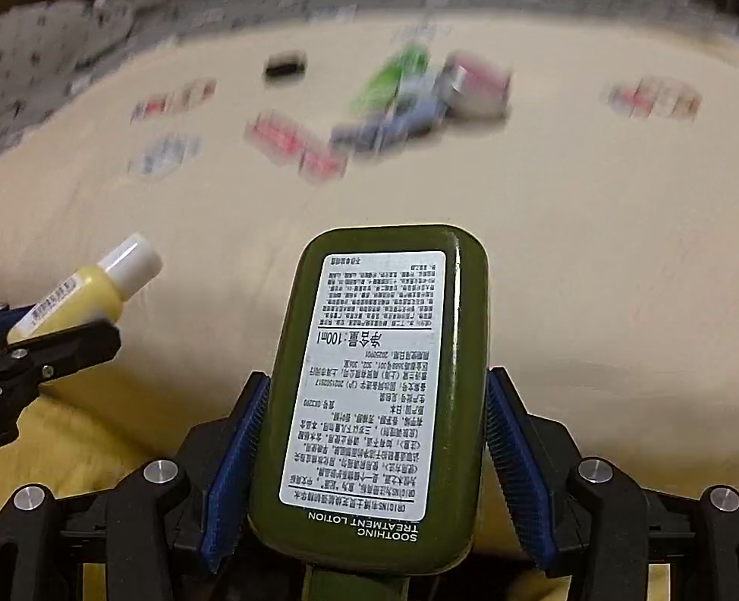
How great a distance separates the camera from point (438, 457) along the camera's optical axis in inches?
3.41

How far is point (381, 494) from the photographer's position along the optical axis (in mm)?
84

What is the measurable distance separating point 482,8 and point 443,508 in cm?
81.6

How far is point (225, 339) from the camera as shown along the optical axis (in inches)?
10.67

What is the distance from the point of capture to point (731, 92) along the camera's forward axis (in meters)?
0.403

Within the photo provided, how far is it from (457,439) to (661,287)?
0.681 ft

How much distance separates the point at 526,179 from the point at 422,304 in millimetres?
248

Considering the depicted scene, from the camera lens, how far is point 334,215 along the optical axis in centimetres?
30.9

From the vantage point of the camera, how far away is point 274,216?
0.317 m

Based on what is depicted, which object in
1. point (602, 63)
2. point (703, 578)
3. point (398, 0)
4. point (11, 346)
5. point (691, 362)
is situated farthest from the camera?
point (398, 0)

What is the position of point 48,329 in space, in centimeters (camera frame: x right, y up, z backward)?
(-13.8, -1.5, -16.7)

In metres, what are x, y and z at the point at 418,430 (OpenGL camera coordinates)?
(0.010, -0.026, -0.090)

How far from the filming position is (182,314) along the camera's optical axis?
0.282 meters

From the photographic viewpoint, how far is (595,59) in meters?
0.480

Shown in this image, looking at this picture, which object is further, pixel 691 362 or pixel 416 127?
pixel 416 127

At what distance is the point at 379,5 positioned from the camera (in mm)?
752

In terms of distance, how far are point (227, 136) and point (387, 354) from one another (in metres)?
0.391

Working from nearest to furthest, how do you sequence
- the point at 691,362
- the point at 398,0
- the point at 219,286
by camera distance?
the point at 691,362 → the point at 219,286 → the point at 398,0

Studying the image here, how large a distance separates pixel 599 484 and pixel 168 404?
303 mm

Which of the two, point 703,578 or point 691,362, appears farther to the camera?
point 691,362

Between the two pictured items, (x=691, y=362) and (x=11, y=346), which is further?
(x=691, y=362)

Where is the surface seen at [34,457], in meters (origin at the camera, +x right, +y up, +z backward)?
(-0.315, -0.155, -0.341)
